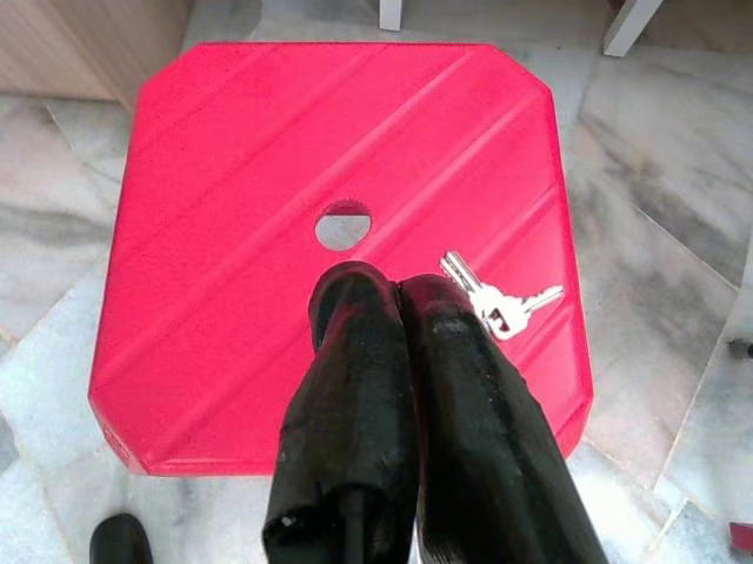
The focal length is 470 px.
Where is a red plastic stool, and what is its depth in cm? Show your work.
Pixel: (260, 135)
Endpoints: (111, 259), (574, 259)
Size in the image = 574 − 111 = 463 px
Real size ≈ 25.7 cm
Distance from the camera = focal length × real size / size in the image = 470 × 25.7 / 463 = 26.1 cm
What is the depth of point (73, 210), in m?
0.74
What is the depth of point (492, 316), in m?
0.24
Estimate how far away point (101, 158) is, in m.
0.76
